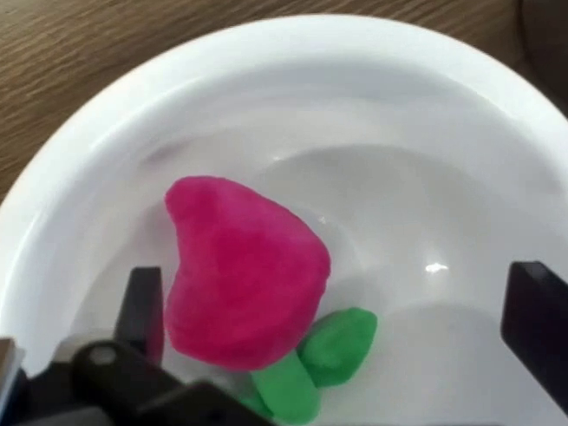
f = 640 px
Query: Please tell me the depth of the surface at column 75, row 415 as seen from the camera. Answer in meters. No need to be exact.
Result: 0.10
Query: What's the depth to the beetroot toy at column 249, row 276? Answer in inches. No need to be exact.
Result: 8
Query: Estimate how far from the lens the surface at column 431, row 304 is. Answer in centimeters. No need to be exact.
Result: 25
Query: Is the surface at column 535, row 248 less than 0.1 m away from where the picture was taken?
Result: nope
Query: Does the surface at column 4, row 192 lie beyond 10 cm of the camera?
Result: yep
